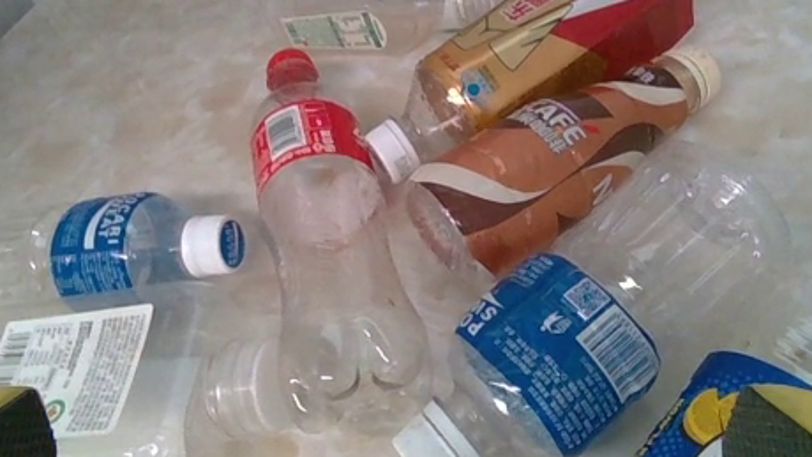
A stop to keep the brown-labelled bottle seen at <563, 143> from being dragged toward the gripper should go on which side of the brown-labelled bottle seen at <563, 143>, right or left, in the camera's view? Left
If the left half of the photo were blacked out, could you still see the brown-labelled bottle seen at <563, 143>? Yes
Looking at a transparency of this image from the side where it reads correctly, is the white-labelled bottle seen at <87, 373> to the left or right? Left
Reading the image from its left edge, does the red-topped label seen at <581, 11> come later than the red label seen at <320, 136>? Yes
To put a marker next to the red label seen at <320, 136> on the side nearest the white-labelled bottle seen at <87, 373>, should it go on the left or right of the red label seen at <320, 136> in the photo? Left
